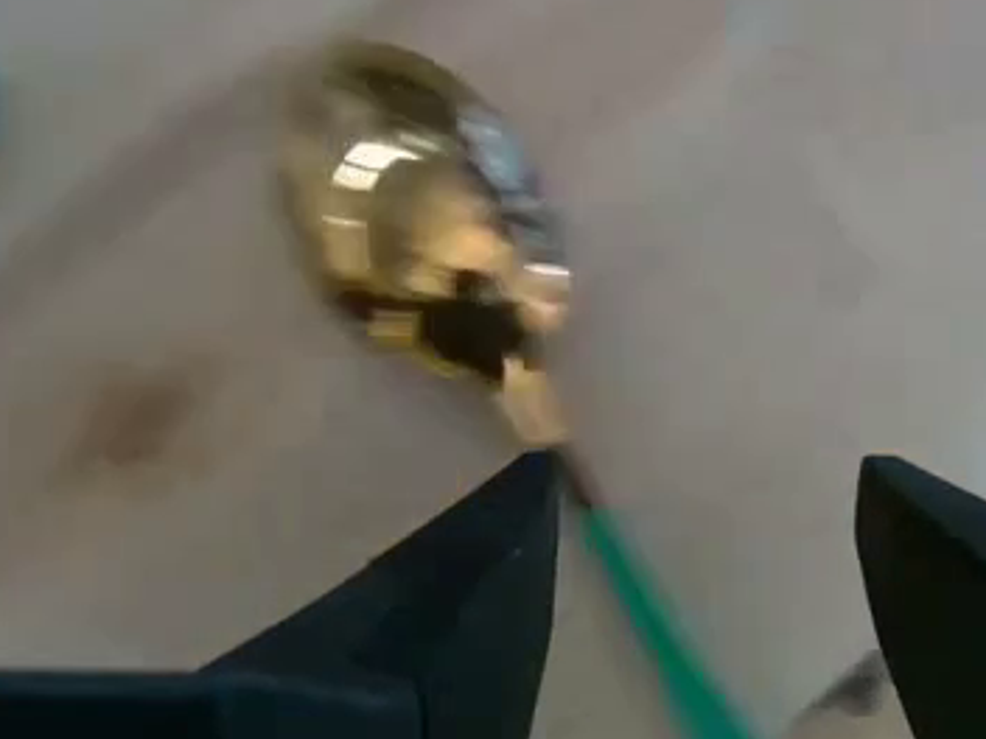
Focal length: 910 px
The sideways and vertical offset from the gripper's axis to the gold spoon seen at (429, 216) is 3 centimeters left and 3 centimeters up.
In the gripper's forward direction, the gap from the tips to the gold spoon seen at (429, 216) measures 3 centimeters.
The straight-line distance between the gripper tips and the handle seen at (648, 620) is 4 centimeters.
